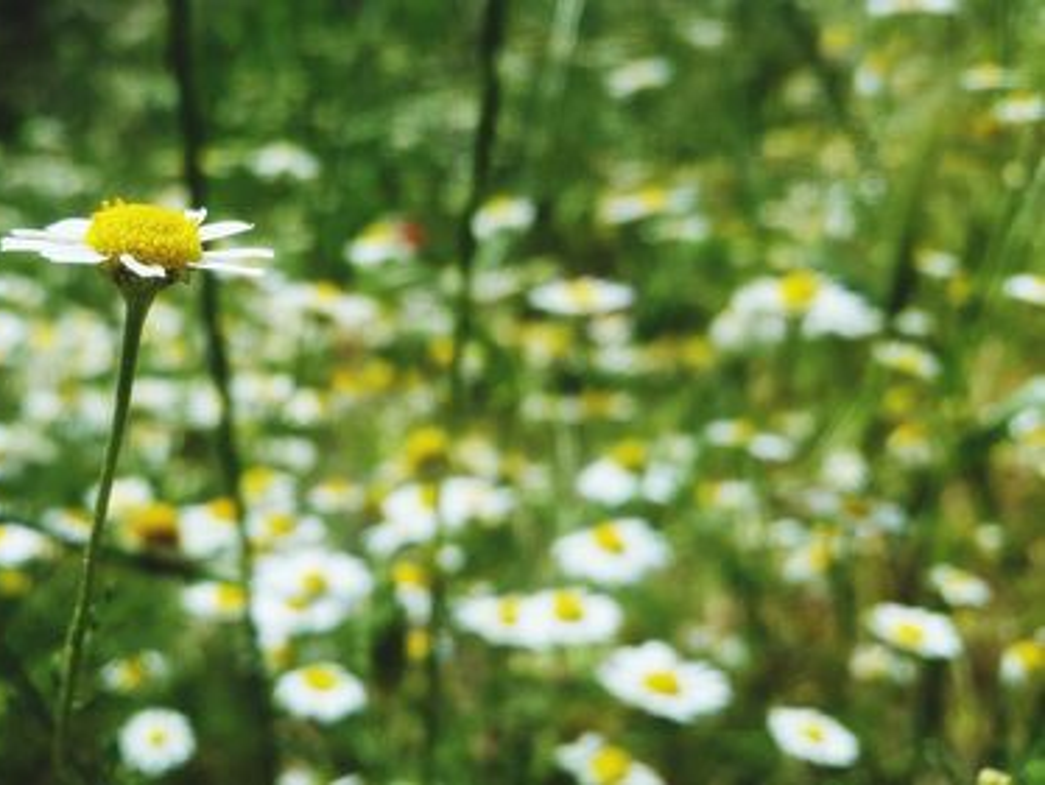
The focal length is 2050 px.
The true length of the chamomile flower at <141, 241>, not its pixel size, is 25 mm.
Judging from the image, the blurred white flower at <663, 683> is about 21 mm long.
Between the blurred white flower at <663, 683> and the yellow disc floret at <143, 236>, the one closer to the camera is the yellow disc floret.
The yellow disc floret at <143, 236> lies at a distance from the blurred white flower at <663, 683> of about 162 mm.
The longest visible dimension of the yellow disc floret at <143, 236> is 10 mm.
